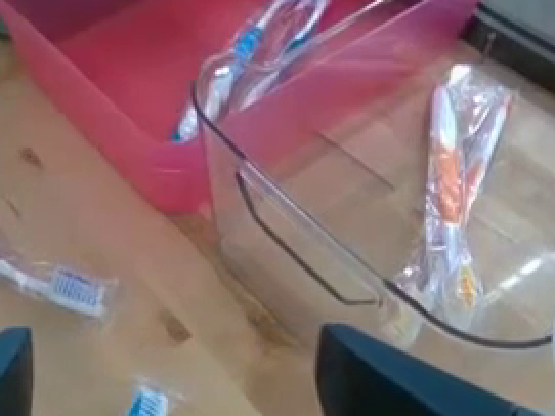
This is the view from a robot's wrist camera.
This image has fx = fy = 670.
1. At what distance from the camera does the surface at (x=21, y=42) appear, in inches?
Approximately 15.1 in.
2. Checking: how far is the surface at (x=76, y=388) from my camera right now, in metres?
Roughly 0.300 m.
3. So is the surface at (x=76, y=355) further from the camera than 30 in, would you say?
No.
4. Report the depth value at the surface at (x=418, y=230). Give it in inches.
I'd estimate 14.8 in.
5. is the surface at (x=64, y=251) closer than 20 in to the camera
Yes.
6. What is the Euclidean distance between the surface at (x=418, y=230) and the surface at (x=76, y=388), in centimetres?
Just about 19.5 cm.
